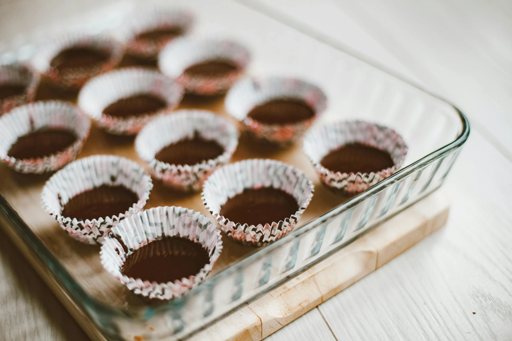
**Estimate the camera's range to the paper cupcake liner at column 156, row 231. Write numbers in words.**
Thirty-six centimetres.

**Please give distance of the paper cupcake liner at column 156, row 231 from the melted chocolate at column 166, row 260. Write numbers in words.**
Two centimetres.

**i need the depth for the melted chocolate at column 166, row 260
Write numbers in words.**
Thirty-five centimetres.

**How far into the scene is pixel column 323, row 279, counting from the camera? Write numbers in words.**
Thirty-six centimetres.

**I need to know which of pixel column 128, row 144 and pixel column 24, row 270 is farther from the camera.**
Pixel column 128, row 144.

